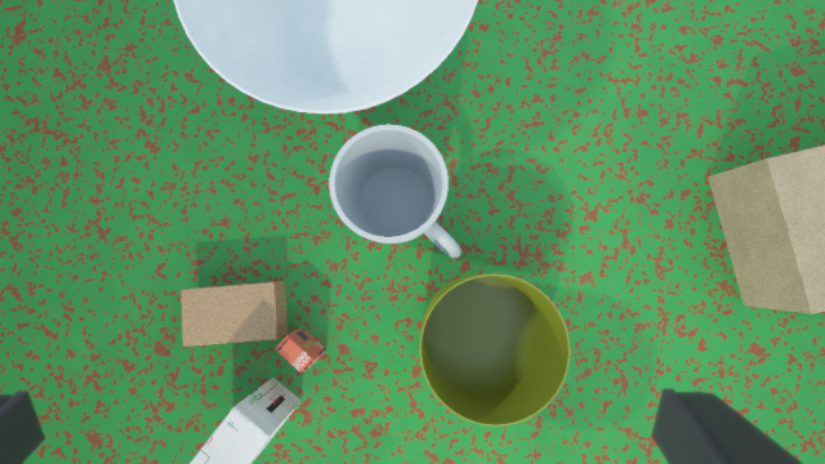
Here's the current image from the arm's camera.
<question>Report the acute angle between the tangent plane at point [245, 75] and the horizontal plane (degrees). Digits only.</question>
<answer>66</answer>
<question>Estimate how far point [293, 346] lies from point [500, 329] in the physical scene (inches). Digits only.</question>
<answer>7.3</answer>
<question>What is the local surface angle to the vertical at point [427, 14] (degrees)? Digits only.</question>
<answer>31</answer>
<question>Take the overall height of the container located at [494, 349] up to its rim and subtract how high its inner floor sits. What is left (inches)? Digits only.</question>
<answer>3.2</answer>
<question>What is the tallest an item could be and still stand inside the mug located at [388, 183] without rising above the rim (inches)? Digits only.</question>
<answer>3.9</answer>
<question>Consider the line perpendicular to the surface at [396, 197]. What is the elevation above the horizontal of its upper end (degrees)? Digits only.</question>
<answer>90</answer>
